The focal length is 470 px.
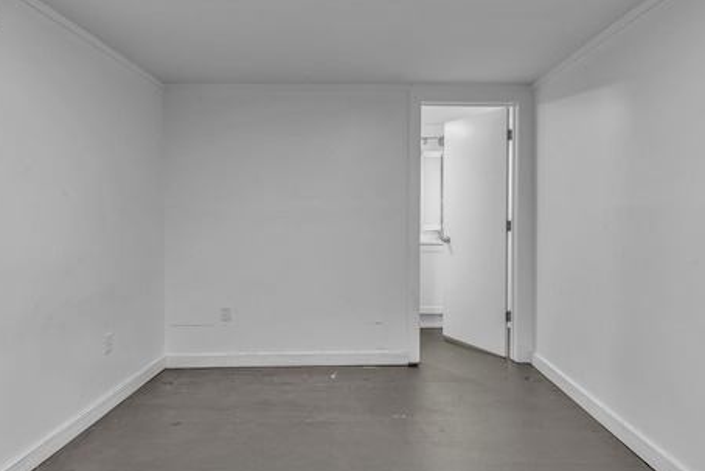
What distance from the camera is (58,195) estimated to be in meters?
2.46

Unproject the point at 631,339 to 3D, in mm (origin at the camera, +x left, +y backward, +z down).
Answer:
(-1446, -2404, 536)

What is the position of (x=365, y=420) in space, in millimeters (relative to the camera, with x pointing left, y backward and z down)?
(-81, -2806, 1089)

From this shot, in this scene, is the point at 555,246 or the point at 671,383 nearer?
the point at 671,383

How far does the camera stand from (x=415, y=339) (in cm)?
378

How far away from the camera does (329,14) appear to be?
2.34 m

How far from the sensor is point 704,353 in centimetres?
191

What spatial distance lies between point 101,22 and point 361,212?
213 centimetres

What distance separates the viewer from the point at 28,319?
225 centimetres

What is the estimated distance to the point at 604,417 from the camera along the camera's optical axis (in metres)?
2.67

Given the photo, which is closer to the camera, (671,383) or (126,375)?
(671,383)

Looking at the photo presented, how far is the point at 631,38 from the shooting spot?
2335mm

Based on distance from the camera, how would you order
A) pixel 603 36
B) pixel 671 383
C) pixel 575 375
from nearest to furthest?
1. pixel 671 383
2. pixel 603 36
3. pixel 575 375

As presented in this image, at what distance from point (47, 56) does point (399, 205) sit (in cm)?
247

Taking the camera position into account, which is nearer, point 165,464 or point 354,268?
point 165,464

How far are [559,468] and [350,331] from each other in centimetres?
187

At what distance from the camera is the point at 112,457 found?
242 centimetres

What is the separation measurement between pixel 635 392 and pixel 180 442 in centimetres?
239

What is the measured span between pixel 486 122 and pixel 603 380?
2256 millimetres

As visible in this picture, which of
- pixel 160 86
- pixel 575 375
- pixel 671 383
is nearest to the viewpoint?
pixel 671 383

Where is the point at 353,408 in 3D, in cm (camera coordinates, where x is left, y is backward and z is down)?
(-1, -299, 108)

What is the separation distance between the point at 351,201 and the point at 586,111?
1795 mm

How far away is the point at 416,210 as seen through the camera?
3.70 metres
